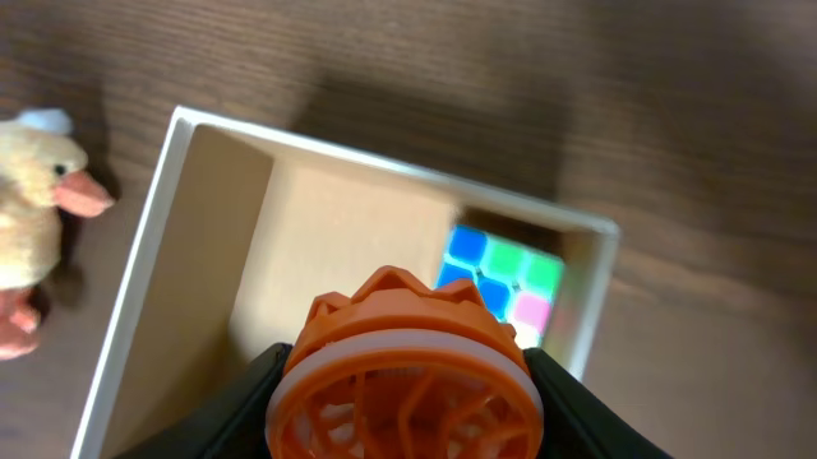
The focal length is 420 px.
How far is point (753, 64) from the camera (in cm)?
24.5
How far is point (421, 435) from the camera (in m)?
0.07
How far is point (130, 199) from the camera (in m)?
0.28
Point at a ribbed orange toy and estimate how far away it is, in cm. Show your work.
Position in the image: (406, 386)
Endpoints: (287, 362), (524, 362)
Apparent span = 524 − 287 = 237 px
Actual span ≈ 4.3 cm
Depth = focal length × actual span / apparent span = 420 × 4.3 / 237 = 7.6 cm
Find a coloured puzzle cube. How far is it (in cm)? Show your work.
Position in the image: (515, 273)
Endpoints: (440, 268), (551, 305)
Apparent span = √((551 − 440)² + (305 − 268)²) = 117 px
Actual span ≈ 5.4 cm
Depth = focal length × actual span / apparent span = 420 × 5.4 / 117 = 19.4 cm
